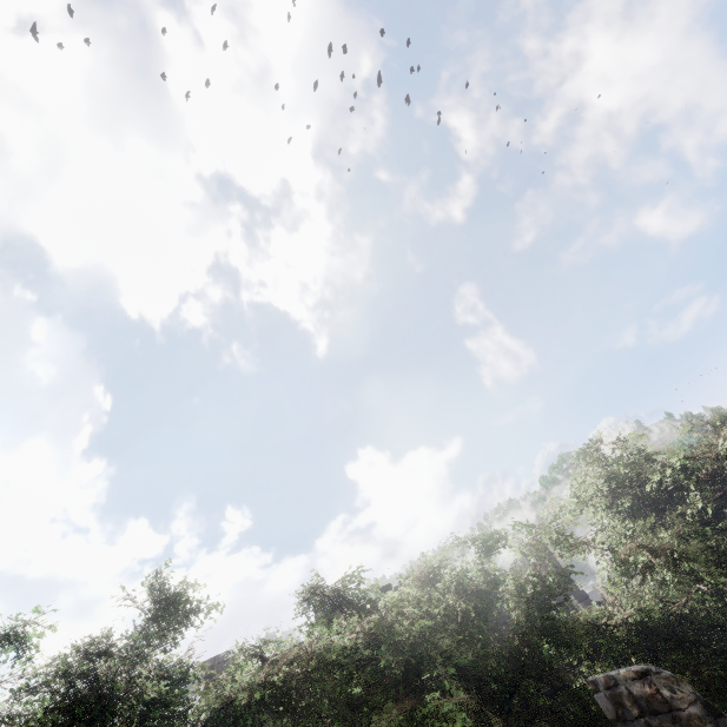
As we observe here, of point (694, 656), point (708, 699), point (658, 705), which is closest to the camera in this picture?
point (658, 705)

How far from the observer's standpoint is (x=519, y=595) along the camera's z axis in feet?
29.1

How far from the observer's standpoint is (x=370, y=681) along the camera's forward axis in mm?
7994

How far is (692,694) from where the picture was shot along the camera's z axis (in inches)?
189

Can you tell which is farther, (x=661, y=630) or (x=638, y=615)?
(x=661, y=630)

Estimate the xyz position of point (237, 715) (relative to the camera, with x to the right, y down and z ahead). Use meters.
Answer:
(-2.37, 6.65, 7.09)

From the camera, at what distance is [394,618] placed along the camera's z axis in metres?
7.50

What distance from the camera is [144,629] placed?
6.70m

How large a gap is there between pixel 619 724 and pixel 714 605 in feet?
30.3

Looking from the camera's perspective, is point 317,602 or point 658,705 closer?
point 658,705

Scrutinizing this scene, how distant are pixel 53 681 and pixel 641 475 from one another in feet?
54.0

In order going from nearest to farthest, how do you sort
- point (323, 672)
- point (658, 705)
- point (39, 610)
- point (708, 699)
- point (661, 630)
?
point (658, 705) → point (39, 610) → point (323, 672) → point (708, 699) → point (661, 630)

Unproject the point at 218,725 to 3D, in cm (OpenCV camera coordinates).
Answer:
(-270, 676, 702)

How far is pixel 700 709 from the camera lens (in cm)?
468

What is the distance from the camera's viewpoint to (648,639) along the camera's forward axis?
40.1 feet

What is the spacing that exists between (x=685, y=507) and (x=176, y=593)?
46.5ft

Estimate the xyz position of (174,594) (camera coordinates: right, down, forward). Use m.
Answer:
(-3.84, 4.71, 7.68)

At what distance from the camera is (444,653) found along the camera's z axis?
7472mm

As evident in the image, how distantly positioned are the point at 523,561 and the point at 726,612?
1632 centimetres

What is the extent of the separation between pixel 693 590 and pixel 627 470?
374 cm

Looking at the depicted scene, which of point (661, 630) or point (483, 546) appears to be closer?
point (483, 546)

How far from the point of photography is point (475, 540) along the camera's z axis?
11888 mm

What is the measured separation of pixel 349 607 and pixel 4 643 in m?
8.19
